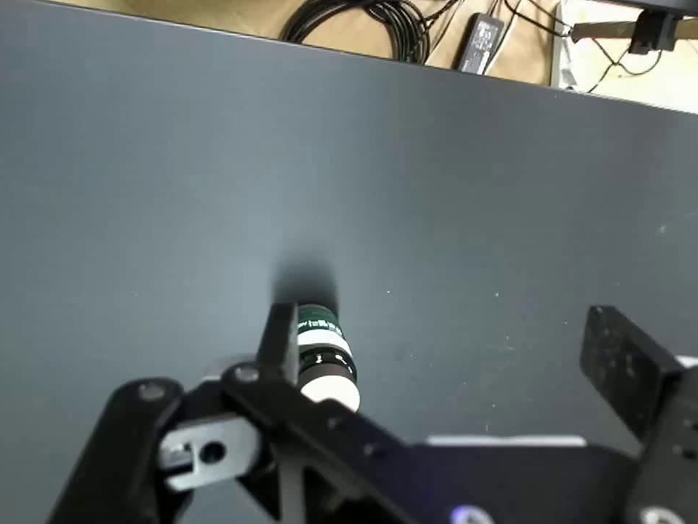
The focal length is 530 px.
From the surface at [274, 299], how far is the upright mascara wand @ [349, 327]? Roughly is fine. Not in frame
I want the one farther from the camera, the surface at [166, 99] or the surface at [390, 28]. The surface at [390, 28]
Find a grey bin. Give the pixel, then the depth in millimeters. Grey bin not visible
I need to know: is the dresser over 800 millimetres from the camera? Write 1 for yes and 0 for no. Can't see any dresser
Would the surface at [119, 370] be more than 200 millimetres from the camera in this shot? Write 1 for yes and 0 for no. 1
